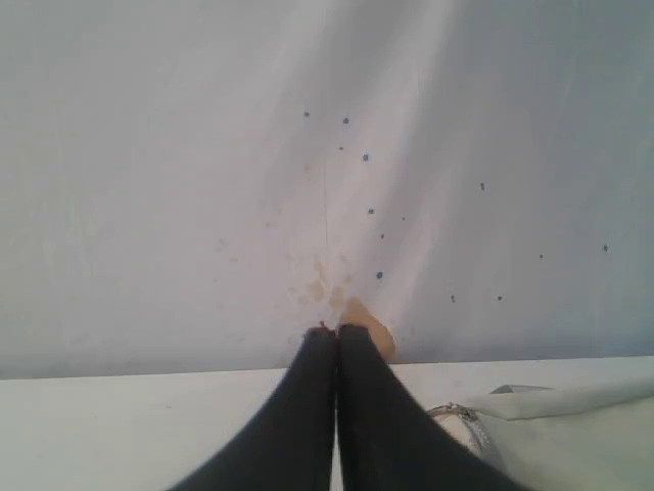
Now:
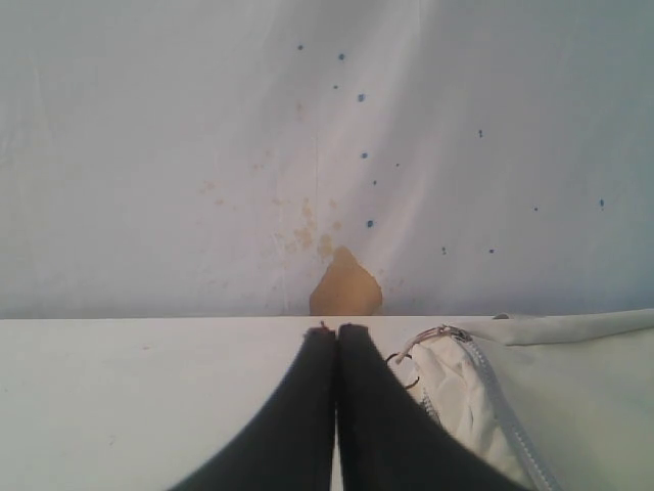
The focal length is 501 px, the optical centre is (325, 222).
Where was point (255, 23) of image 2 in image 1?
[263, 93]
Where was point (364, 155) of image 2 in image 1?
[371, 211]
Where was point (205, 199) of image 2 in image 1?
[221, 258]
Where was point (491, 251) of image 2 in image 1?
[498, 298]
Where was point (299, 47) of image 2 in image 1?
[306, 114]
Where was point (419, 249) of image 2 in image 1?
[428, 298]
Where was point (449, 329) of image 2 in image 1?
[455, 408]
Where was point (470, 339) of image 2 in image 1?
[476, 417]
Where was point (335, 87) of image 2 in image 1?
[341, 148]
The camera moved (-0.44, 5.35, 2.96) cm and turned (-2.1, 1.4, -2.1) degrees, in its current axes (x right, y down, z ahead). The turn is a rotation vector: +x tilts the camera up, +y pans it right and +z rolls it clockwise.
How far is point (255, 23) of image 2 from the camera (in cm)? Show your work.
In image 1: (263, 93)
Lens distortion: small
Without the rotation = (263, 93) rotated by (2.1, -1.4, 2.1) degrees = (255, 70)
Disparity in y = 70 - 23 = 47 px
Pixels from centre = 70 - 222 = -152 px
Depth = (focal length · move down - pixels from centre · move ahead) / disparity = (501 · 5.35 - (-152) · 2.96) / 47 = (2680.35 - (-449.92)) / 47 = 3130.27 / 47 = 66.6 cm
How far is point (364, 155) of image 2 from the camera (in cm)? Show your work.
In image 1: (371, 211)
Lens distortion: small
Without the rotation = (371, 211) rotated by (2.1, -1.4, 2.1) degrees = (359, 194)
Disparity in y = 194 - 155 = 39 px
Pixels from centre = 194 - 222 = -28 px
Depth = (focal length · move down - pixels from centre · move ahead) / disparity = (501 · 5.35 - (-28) · 2.96) / 39 = (2680.35 - (-82.88)) / 39 = 2763.23 / 39 = 70.9 cm
